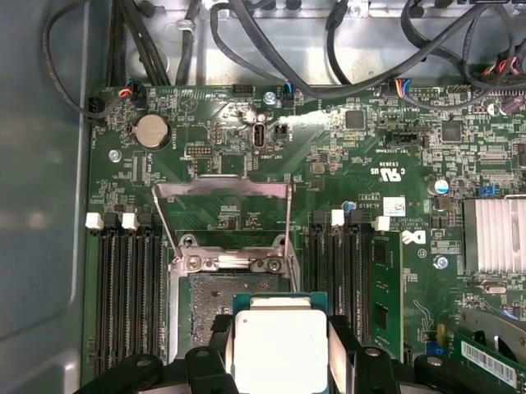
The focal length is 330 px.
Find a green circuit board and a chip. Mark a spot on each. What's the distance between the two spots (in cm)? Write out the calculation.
Green circuit board: pixel (375, 152), depth ≈ 19.6 cm
Chip: pixel (452, 127), depth ≈ 19.5 cm
Offset in the image plane ≈ 4.9 cm
Depth offset = 19.6 − 19.5 = 0.1 cm
Distance = √(offset in the image plane² + depth offset²) = √(4.9² + 0.1²) = 4.9 cm
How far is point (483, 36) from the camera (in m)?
0.207
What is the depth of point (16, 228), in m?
0.144
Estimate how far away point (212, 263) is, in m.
0.188
